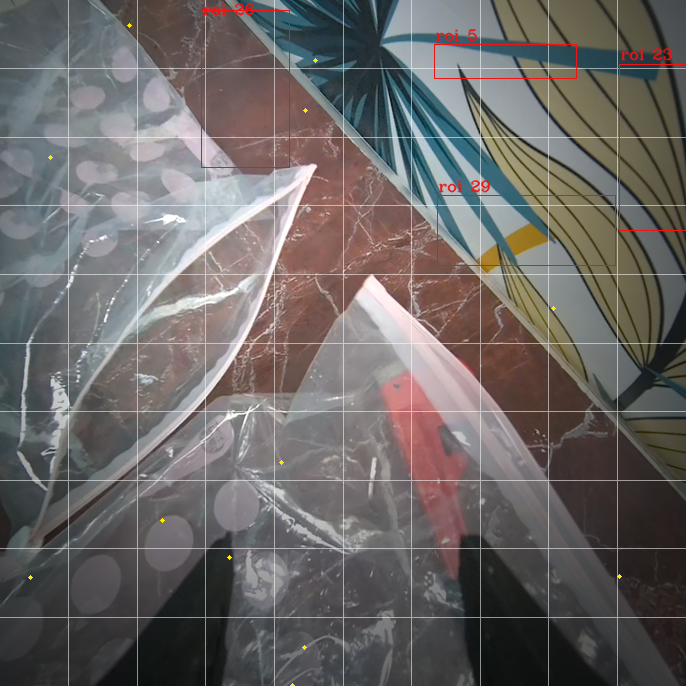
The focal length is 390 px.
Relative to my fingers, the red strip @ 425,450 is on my right.
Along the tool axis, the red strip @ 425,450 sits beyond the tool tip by 0.116 m.
